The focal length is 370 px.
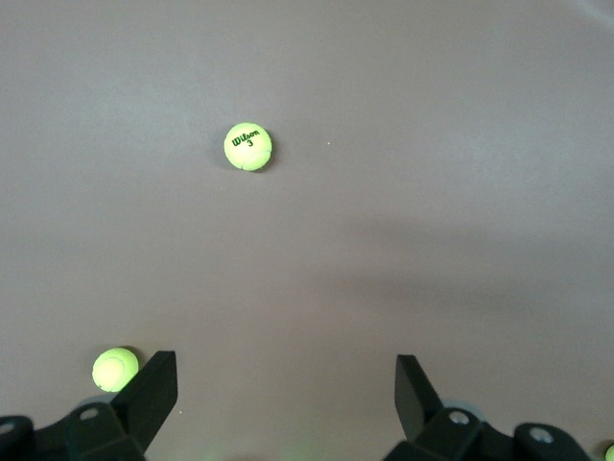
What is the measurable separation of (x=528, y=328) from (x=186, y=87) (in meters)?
0.695

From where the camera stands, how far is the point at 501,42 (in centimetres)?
56.6

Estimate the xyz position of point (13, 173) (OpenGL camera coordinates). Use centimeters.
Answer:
(-46.1, 9.5, -57.4)

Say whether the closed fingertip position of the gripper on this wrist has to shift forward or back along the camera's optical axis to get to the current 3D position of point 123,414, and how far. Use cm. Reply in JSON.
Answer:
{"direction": "back", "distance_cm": 4.9}

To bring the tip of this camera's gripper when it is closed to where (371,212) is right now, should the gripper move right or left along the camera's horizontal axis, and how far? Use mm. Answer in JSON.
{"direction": "right", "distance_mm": 110}

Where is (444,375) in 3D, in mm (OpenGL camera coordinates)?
(240, -249, -658)

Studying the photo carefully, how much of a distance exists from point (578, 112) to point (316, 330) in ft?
1.810

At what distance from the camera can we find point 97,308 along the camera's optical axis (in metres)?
0.617

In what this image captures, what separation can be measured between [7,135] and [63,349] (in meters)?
0.354

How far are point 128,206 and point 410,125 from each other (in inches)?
18.27

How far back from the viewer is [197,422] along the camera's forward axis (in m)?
0.659

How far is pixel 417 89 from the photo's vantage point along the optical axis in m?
0.573

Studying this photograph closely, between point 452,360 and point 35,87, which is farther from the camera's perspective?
point 452,360

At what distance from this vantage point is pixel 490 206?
60.8cm

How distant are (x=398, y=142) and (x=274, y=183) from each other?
20.6cm

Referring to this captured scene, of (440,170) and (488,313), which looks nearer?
(440,170)

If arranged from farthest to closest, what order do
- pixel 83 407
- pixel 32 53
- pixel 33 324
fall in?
1. pixel 33 324
2. pixel 32 53
3. pixel 83 407

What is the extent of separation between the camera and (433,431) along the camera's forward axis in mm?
103

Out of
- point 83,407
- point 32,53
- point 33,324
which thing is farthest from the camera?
point 33,324

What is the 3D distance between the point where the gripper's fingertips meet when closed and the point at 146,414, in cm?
6.0

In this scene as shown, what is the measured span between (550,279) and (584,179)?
0.576 ft

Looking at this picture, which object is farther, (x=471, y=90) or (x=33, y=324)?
(x=33, y=324)

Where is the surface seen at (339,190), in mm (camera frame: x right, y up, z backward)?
(47, 70, -596)

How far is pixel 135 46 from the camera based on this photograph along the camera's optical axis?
54.9cm

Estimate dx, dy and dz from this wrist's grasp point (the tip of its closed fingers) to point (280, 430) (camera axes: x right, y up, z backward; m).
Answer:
(-0.043, -0.291, -0.503)

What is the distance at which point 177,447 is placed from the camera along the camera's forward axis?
0.667 meters

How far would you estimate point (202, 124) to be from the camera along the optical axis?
571 millimetres
